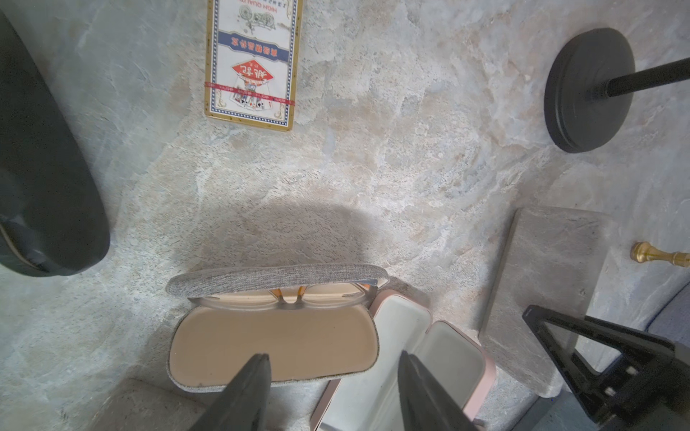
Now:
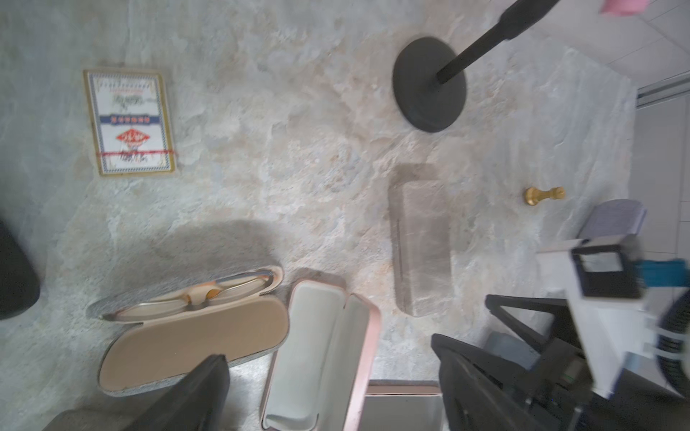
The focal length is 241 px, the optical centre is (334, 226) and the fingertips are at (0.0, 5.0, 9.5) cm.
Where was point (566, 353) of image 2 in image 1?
out of view
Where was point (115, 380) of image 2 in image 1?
[187, 369]
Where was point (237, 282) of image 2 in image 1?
[334, 284]
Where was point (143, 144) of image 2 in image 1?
[263, 84]
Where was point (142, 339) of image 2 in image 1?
[215, 323]
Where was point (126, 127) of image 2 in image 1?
[248, 56]
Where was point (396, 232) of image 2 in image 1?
[499, 260]
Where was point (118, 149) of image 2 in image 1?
[232, 83]
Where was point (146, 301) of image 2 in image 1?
[243, 290]
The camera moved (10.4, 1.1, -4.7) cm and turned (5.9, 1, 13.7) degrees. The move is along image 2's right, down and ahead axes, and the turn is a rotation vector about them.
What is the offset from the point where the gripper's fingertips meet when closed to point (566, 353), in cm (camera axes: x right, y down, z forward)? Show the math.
Match in image 1: out of view, so can't triangulate
Depth by eye ≈ 17.0 cm
Right of the camera ≈ 16.5 cm
Down from the camera ≈ 8.4 cm
Offset = (right, down, depth) - fingertips = (16.5, 8.4, 17.0) - (0.0, 5.0, 9.5) = (16.5, 3.4, 7.5) cm
Would closing now pinch that exact spot? no
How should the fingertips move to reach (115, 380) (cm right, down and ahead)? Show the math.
Match in image 1: (187, 369)
Lens distortion: small
Without the rotation = (187, 369) rotated by (-5.9, -1, -13.7) degrees = (214, 442)
Shift in x = 214 - 115 = 99 px
Pixels from centre = 214 - 334 = -120 px
Depth = (focal length × move right - pixels from centre × move ahead) / shift = (241 × 10.4 - (-120) × (-4.7)) / 99 = (2506.4 - 564) / 99 = 1942.4 / 99 = 19.6 cm
Right of the camera ≈ -17.9 cm
Down from the camera ≈ 11.7 cm
Offset = (right, down, depth) - fingertips = (-17.9, 11.7, 19.6) - (0.0, 5.0, 9.5) = (-17.9, 6.7, 10.1) cm
Would closing now pinch that exact spot? no
